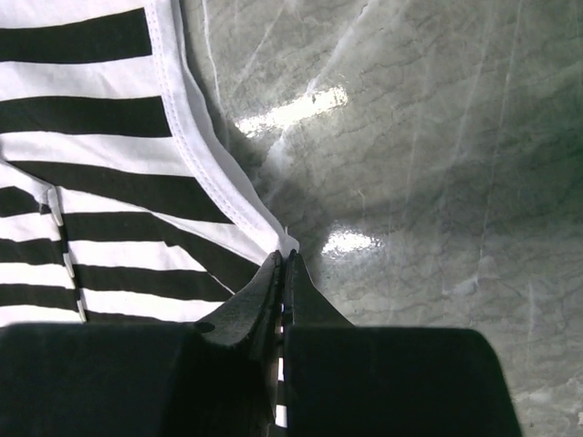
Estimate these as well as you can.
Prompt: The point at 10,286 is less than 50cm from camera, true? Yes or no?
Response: yes

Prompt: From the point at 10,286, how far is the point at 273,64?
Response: 27.4cm

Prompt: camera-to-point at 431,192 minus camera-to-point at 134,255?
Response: -7.5cm

